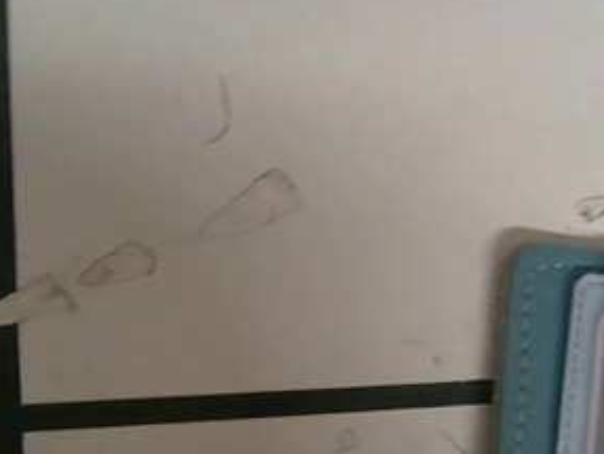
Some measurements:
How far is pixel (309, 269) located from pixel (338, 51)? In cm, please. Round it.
3cm
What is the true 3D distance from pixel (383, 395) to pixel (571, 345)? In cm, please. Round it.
3cm
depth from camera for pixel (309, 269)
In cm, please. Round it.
13cm
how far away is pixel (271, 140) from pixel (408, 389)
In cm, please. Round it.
4cm
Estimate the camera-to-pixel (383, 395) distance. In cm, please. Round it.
13cm
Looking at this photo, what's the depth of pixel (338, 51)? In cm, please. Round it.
13cm
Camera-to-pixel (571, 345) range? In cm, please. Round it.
13cm
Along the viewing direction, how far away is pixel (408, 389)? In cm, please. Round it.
13cm
